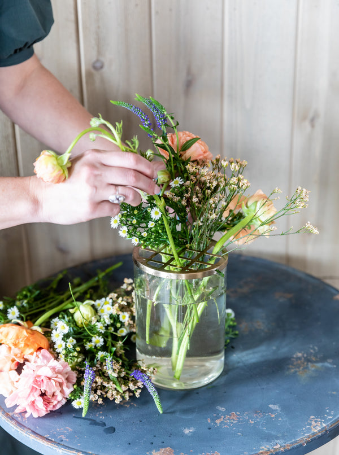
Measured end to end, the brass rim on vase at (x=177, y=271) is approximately 10.5 cm.
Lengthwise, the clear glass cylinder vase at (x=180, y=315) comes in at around 15.6 cm.
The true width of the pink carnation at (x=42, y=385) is 7.6 cm.
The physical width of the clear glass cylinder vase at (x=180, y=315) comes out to 10.3 cm.
